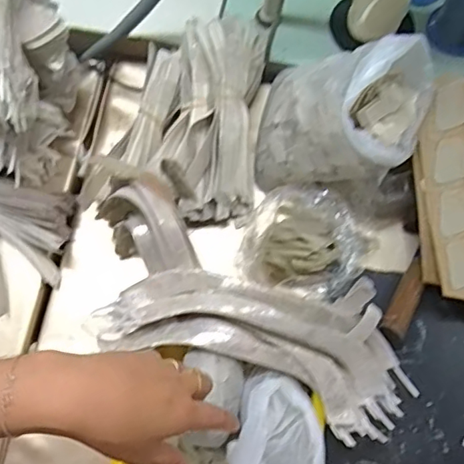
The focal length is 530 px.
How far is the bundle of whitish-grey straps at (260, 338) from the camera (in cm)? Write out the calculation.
Edges: (136, 282), (418, 395)
True span ≈ 29.5 cm
Apparent span = √((418 − 136)² + (395 − 282)²) = 304 px
Depth = focal length × true span ÷ apparent span = 530 × 29.5 ÷ 304 = 51.4 cm
